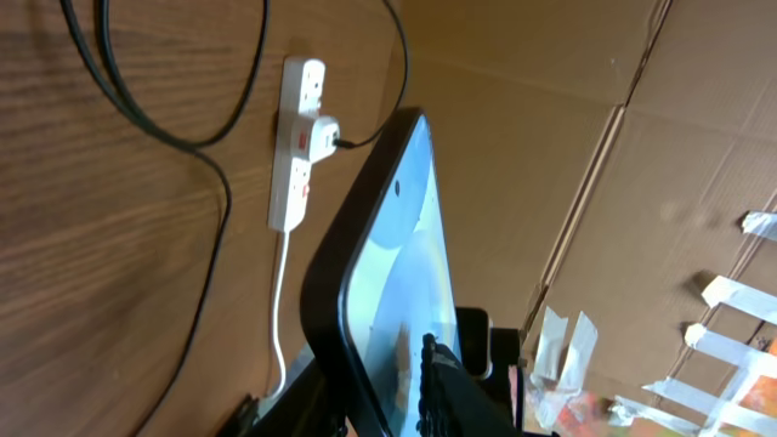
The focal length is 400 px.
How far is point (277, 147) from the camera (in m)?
0.453
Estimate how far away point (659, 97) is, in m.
0.680
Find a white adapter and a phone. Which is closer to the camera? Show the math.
White adapter: at (308, 131), depth ≈ 42.1 cm
Phone: at (376, 301), depth ≈ 7.9 cm
Depths: 7.9 < 42.1
Answer: phone
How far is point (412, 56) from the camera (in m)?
0.772
